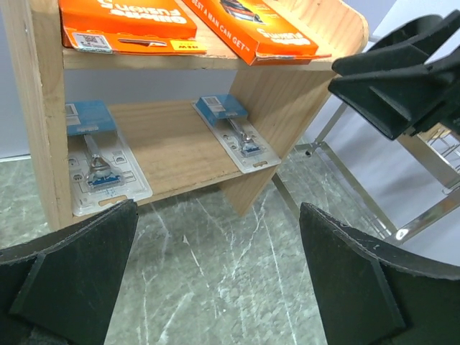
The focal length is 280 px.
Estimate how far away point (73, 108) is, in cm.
41.8
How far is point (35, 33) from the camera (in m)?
0.170
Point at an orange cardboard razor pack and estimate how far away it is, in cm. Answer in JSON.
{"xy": [123, 26], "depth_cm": 19.5}
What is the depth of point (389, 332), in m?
0.068
